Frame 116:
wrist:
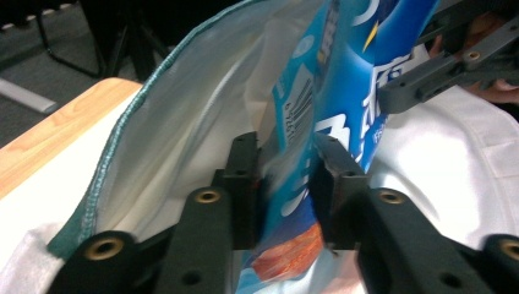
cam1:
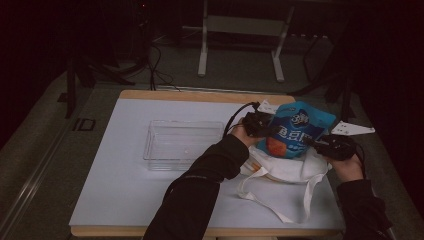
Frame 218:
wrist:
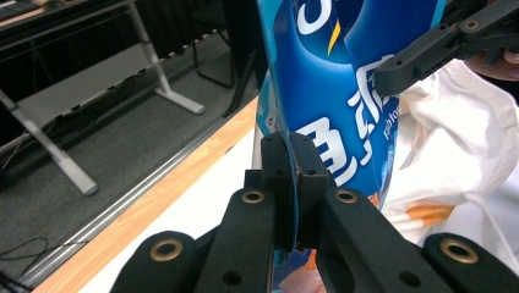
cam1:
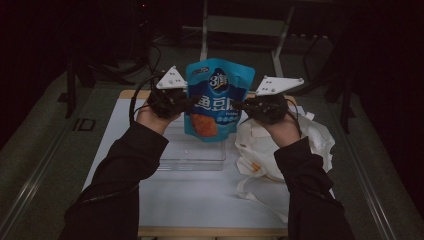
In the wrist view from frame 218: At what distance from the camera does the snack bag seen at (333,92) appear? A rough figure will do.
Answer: That's 11 cm.
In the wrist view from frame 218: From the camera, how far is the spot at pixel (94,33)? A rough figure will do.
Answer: The depth is 158 cm.
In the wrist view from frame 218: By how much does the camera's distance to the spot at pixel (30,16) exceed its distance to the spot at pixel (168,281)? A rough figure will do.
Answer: Looks like 109 cm.
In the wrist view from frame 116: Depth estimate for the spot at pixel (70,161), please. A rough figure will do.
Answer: Depth: 27 cm.
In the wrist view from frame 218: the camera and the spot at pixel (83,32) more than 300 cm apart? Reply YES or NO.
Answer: NO
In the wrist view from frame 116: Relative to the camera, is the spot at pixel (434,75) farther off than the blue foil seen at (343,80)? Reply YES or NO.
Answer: YES
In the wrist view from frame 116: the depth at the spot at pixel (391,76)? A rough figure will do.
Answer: I'd say 14 cm.
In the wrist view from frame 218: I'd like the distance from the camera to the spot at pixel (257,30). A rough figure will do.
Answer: Around 144 cm.
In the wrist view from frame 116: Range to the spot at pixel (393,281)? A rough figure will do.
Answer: It's about 6 cm away.
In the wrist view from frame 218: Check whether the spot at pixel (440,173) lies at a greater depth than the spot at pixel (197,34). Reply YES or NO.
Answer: NO
